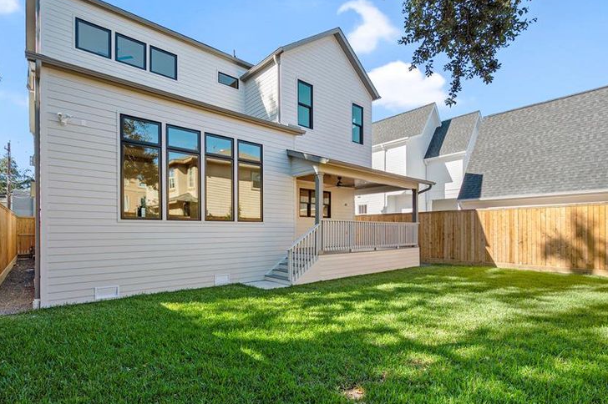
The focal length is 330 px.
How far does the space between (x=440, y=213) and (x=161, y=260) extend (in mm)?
10019

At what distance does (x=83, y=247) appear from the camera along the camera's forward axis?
599 cm

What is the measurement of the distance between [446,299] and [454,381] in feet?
11.9

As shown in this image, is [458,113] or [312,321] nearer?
[312,321]

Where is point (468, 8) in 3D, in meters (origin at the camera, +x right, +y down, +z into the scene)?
(2.37, -2.79, 4.97)

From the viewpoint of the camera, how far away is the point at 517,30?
4.99 m

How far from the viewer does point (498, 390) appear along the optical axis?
8.68 feet

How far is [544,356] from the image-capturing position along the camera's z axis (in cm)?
341

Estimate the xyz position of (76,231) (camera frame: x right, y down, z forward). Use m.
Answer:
(-4.23, 0.56, 5.93)

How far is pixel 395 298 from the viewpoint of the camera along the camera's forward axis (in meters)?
6.18

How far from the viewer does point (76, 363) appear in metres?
3.06

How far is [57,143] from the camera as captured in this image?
582cm

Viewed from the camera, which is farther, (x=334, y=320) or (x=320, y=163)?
(x=320, y=163)

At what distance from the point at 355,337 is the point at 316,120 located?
8.74m

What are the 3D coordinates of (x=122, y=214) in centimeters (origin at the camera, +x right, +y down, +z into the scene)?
(-367, 27, 649)

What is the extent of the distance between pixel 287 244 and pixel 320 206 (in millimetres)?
1564

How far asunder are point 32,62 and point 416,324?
25.9ft

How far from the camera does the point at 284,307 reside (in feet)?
18.1

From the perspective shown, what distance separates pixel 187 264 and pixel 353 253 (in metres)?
4.66

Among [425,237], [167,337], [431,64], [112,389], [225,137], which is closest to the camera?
[112,389]

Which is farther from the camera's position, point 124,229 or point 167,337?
point 124,229

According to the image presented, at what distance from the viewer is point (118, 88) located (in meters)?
6.63

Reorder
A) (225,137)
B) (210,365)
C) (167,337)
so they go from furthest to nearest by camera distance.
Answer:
(225,137)
(167,337)
(210,365)
